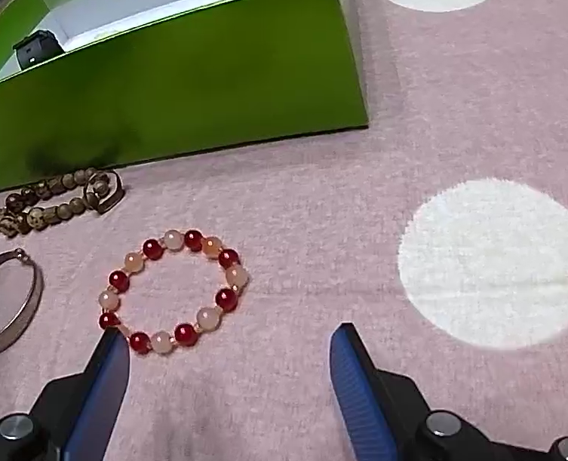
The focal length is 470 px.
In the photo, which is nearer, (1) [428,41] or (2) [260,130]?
(2) [260,130]

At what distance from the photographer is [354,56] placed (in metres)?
0.175

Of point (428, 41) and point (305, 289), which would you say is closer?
point (305, 289)

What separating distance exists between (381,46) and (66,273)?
205 mm

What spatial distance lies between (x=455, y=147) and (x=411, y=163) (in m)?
0.021

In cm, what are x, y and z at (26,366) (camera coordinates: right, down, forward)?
(-11.2, 6.1, 17.6)

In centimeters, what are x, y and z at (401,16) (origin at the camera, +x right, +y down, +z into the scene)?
(7.4, -12.8, 25.5)

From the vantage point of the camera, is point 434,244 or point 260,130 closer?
point 434,244

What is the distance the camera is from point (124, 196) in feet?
0.738

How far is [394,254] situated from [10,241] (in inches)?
8.15

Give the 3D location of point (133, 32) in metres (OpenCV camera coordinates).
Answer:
(-0.060, -0.080, 0.169)

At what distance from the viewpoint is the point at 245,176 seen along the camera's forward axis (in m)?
0.209

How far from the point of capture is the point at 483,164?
0.176 m

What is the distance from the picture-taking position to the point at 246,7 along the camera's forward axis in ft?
0.524

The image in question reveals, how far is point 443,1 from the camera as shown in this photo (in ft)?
0.835

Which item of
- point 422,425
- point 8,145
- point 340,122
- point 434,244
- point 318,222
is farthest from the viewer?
point 8,145

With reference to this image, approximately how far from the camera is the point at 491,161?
0.577ft

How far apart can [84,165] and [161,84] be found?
0.262ft

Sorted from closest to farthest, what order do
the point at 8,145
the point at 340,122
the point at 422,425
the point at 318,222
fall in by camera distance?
1. the point at 422,425
2. the point at 318,222
3. the point at 340,122
4. the point at 8,145

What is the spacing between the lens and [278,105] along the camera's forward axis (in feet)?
0.652

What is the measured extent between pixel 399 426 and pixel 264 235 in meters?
0.114

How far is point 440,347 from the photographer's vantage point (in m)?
0.139

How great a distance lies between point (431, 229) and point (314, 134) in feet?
0.249
